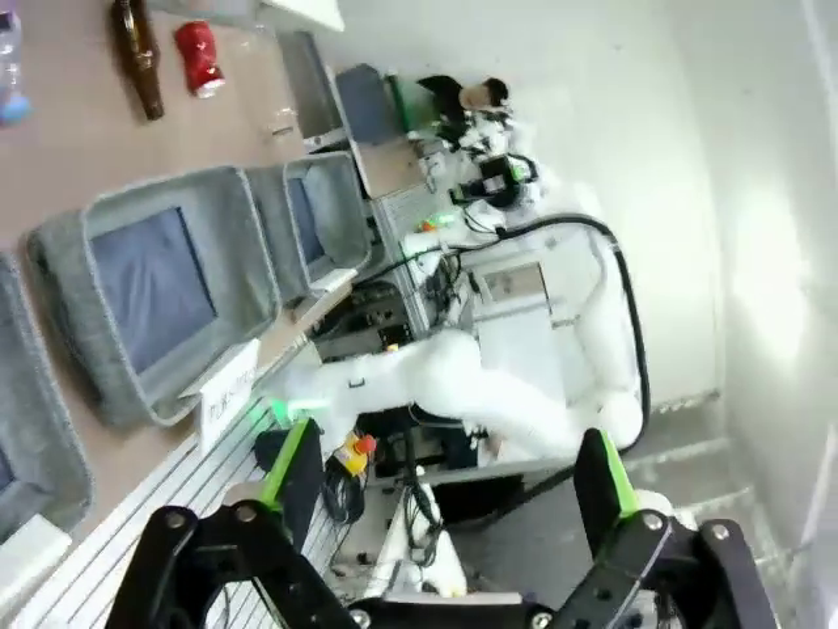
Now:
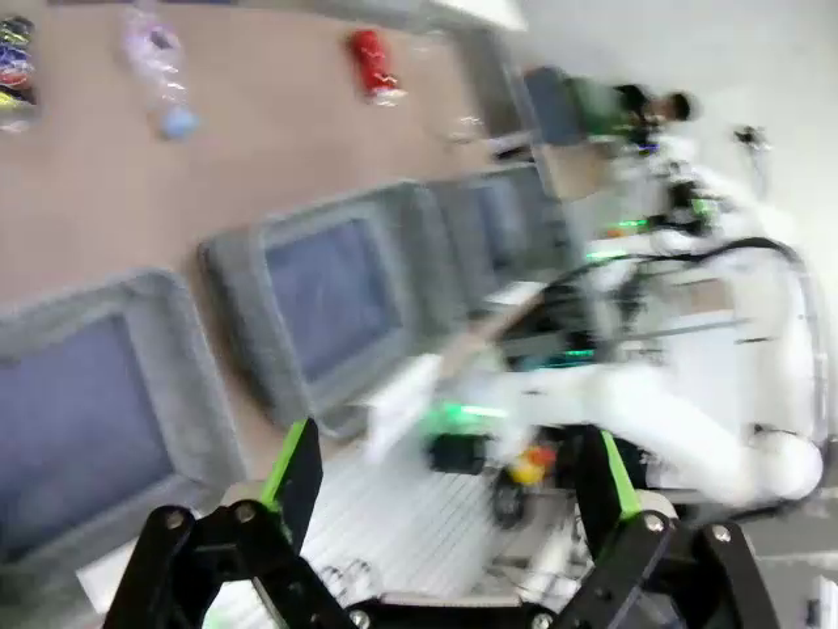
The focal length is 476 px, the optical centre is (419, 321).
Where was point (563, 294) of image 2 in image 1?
[376, 292]
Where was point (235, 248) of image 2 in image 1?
[60, 231]
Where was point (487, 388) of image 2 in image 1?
[309, 380]
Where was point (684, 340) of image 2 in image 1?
[498, 324]
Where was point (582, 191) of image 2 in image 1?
[395, 189]
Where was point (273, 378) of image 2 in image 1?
[101, 367]
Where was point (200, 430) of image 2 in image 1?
[35, 428]
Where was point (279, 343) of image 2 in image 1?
[106, 328]
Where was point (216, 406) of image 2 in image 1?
[49, 397]
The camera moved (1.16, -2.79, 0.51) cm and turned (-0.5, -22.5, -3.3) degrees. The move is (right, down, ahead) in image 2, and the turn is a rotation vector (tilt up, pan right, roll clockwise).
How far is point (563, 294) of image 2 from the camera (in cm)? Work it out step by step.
Same point in image 1: (376, 292)
Lens distortion: small
Without the rotation = (376, 292) rotated by (0.5, 22.5, 3.3) degrees = (570, 289)
Shift in x = 570 - 563 = 7 px, too small to triangulate
Estimated depth: about 229.2 cm
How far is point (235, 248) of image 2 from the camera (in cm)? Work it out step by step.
Same point in image 1: (60, 231)
Lens distortion: too large to triangulate
Estimated depth: about 40.8 cm
